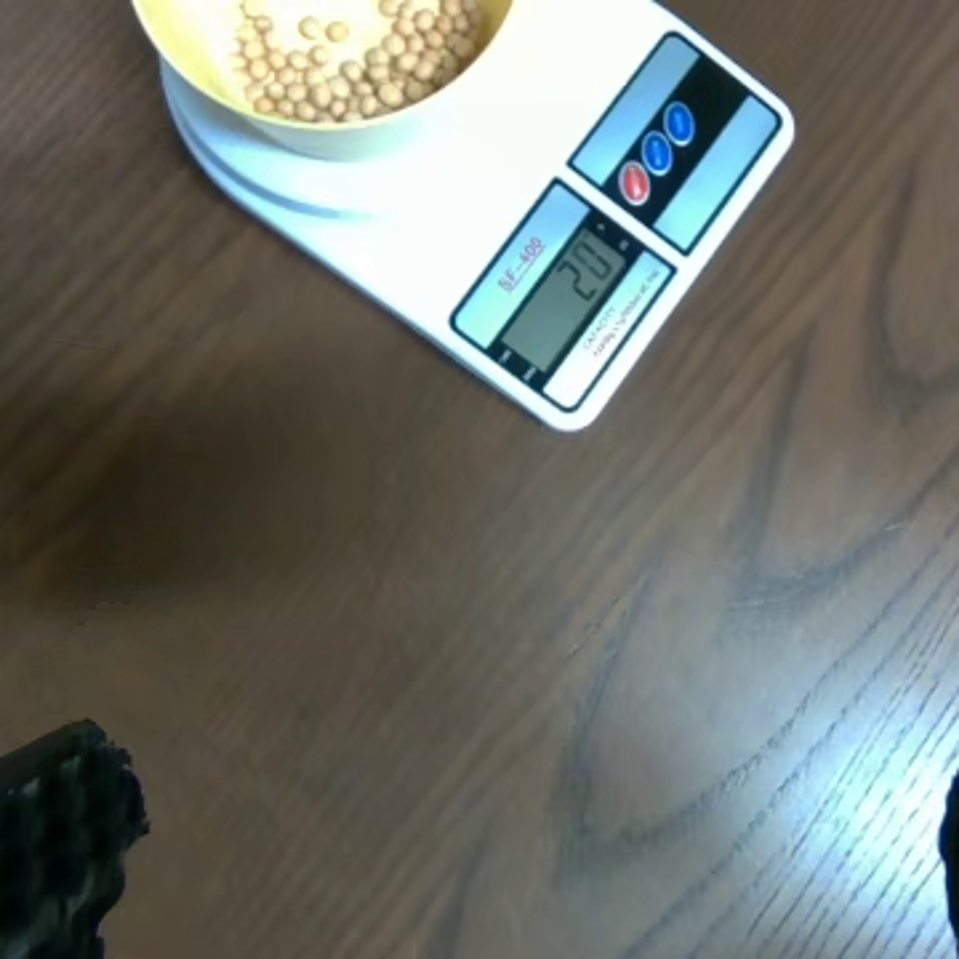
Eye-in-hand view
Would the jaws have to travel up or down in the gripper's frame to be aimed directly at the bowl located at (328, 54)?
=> Up
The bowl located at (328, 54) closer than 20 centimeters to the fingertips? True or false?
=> False
